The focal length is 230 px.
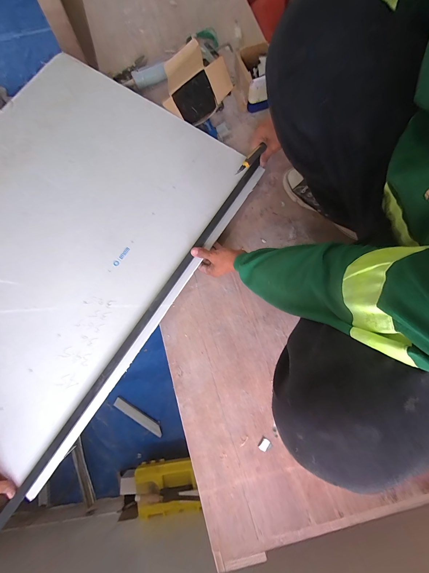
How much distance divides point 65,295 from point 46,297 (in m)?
0.049

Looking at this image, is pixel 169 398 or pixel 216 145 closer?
pixel 216 145

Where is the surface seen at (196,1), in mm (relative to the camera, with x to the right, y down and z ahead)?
(-69, -1109, 890)

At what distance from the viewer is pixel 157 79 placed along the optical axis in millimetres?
785

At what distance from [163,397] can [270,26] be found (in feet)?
6.820

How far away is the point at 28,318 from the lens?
0.576 metres

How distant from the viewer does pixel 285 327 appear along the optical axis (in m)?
0.606

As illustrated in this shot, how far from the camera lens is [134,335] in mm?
568

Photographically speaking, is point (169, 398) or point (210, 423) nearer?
point (210, 423)

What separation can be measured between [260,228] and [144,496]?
3.852 feet

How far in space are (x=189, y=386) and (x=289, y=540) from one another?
0.402m

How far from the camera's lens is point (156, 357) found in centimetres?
125.3

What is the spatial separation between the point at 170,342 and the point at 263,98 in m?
0.784

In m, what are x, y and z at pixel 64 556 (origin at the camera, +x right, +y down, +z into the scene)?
(-0.560, 1.005, 0.852)

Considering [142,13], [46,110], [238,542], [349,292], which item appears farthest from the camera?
[142,13]

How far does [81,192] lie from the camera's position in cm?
64.5

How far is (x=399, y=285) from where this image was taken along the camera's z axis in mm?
186

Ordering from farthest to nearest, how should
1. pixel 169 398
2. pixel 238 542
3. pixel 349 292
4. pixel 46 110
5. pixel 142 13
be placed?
pixel 169 398 > pixel 142 13 > pixel 46 110 > pixel 238 542 > pixel 349 292

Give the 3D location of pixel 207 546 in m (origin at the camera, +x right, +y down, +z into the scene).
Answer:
(-0.026, 0.903, 0.794)

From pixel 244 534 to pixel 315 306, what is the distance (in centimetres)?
58.2

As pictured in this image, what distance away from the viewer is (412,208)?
23.5 cm

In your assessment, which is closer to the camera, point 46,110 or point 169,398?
point 46,110

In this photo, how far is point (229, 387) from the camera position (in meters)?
0.589
